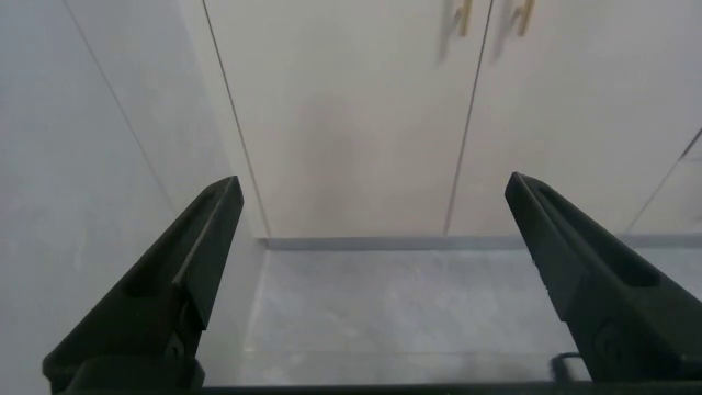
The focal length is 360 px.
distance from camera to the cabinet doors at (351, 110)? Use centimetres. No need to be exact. About 58 cm.
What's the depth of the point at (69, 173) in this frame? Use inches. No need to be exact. 12 in from the camera.
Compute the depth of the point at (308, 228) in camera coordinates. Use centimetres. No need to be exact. Depth: 77 cm.
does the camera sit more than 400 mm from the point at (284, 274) yes
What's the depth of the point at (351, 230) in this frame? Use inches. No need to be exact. About 30 in from the camera.
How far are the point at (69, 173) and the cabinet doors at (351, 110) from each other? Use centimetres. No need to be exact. Estimated: 40 cm.
